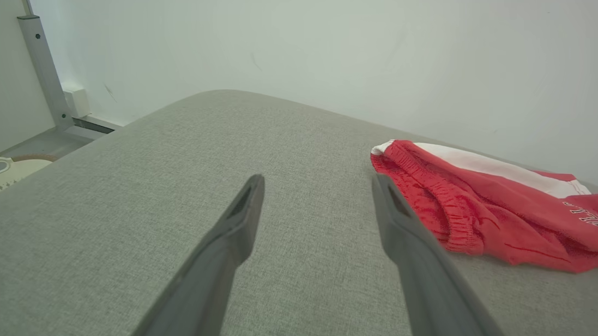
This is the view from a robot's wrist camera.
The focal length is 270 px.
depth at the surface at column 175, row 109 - 0.421 m.
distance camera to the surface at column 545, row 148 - 0.551 m.
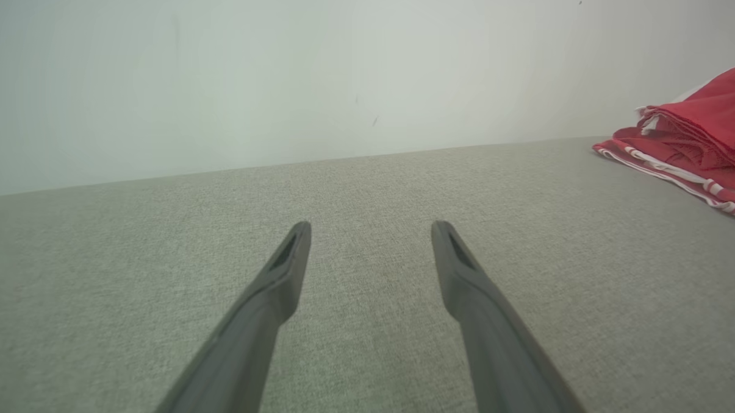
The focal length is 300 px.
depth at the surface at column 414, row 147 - 0.575 m.
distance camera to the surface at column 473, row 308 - 0.073 m.
